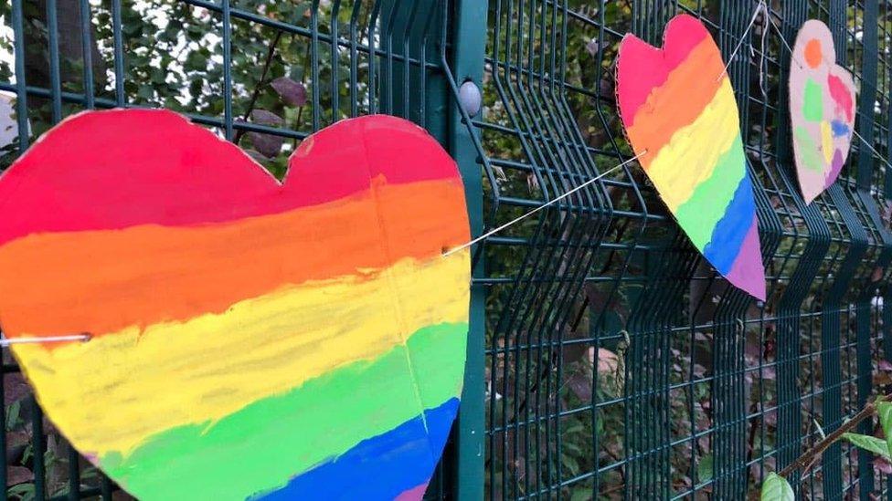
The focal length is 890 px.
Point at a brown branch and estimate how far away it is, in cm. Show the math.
Pixel: (259, 84)
Edge pixels: (236, 143), (281, 30)
Apparent size = √((281 - 236)² + (143 - 30)²) = 122 px
Real size ≈ 13.6 cm
Depth = focal length × real size / apparent size = 890 × 13.6 / 122 = 99.2 cm
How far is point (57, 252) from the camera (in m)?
0.574
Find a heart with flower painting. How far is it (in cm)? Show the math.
Pixel: (819, 109)
Edge pixels: (817, 21), (821, 191)
Apparent size = √((821 - 817)² + (191 - 21)²) = 170 px
Real size ≈ 26.2 cm
Depth = focal length × real size / apparent size = 890 × 26.2 / 170 = 137.2 cm
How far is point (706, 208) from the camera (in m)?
1.012
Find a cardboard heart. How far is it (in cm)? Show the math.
Pixel: (693, 146)
Edge pixels: (665, 28), (756, 297)
Apparent size = √((756 - 665)² + (297 - 28)²) = 284 px
Real size ≈ 32.1 cm
Depth = focal length × real size / apparent size = 890 × 32.1 / 284 = 100.6 cm
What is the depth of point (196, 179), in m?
0.627
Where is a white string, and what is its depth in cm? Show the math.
Pixel: (542, 206)
Edge pixels: (443, 255), (646, 151)
Apparent size = √((646 - 443)² + (255 - 151)²) = 228 px
Real size ≈ 19.8 cm
Depth = focal length × real size / apparent size = 890 × 19.8 / 228 = 77.3 cm
